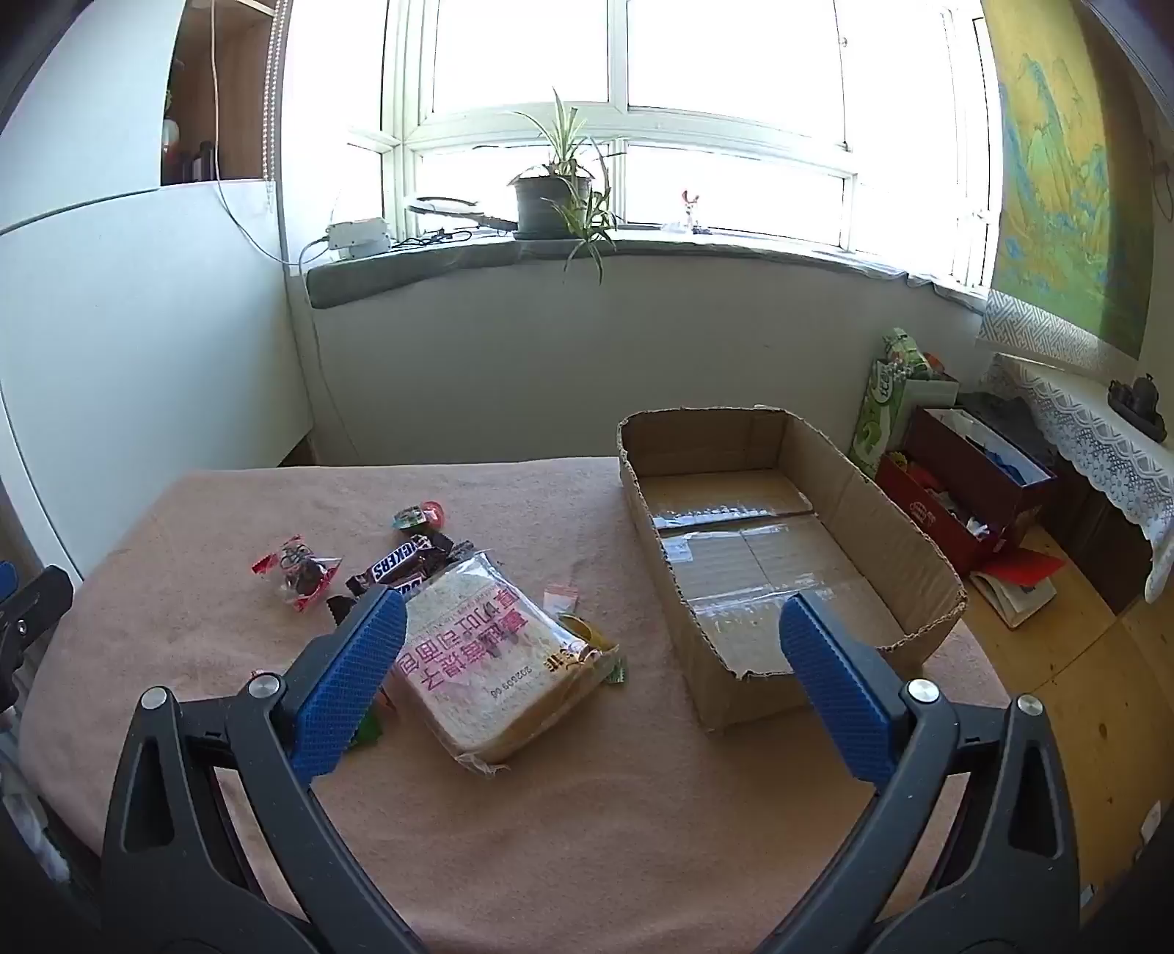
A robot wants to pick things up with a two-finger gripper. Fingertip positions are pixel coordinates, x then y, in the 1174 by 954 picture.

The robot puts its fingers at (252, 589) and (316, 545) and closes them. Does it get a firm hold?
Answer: Yes

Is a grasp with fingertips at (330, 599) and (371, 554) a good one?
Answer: No

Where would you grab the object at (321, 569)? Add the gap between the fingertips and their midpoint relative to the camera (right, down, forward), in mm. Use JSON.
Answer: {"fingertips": [[279, 599], [334, 550]], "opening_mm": 63, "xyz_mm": [-214, 84, 286]}

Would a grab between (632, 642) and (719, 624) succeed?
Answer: Yes

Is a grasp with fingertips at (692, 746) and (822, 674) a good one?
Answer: Yes

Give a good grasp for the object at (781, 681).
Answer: [[651, 666], [708, 625]]

